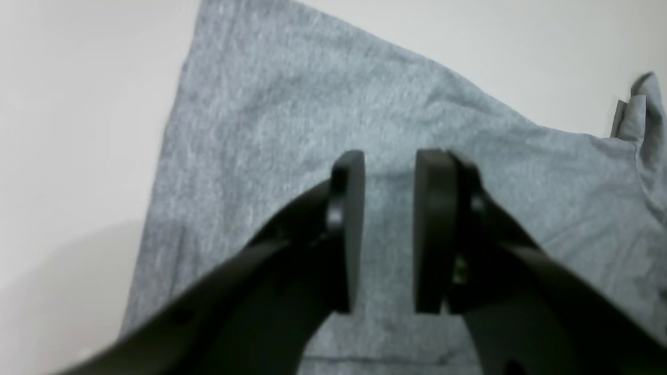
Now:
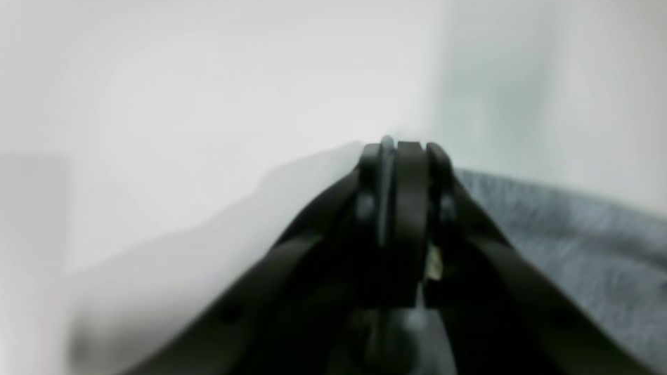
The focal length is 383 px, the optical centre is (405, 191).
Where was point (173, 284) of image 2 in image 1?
[197, 46]
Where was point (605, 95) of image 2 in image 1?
[439, 3]
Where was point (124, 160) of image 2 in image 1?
out of view
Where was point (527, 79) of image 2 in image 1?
out of view
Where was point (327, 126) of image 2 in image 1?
out of view
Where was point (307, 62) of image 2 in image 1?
out of view
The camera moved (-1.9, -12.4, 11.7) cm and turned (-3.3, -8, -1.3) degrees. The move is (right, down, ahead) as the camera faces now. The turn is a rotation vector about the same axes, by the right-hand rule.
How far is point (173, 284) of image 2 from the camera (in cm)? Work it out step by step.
Same point in image 1: (197, 46)
Lens distortion: small
Corrected for the turn = (197, 46) rotated by (3.3, 8, 1.3) degrees = (261, 26)
Shift in y = 26 - 284 = -258 px
Pixels from centre = 26 - 191 = -165 px
Depth = (focal length · move down - pixels from centre · move ahead) / shift = (383 · (-12.4) - (-165) · 11.7) / (-258) = (-4749.2 - (-1930.5)) / (-258) = -2818.7 / (-258) = 10.9 cm
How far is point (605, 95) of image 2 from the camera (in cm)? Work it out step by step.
Same point in image 1: (439, 3)
Lens distortion: small
Corrected for the turn = (439, 3) rotated by (3.3, 8, 1.3) degrees = (501, -29)
Shift in y = -29 - 95 = -124 px
Pixels from centre = -29 - 191 = -220 px
Depth = (focal length · move down - pixels from centre · move ahead) / shift = (383 · (-12.4) - (-220) · 11.7) / (-124) = (-4749.2 - (-2574)) / (-124) = -2175.2 / (-124) = 17.5 cm
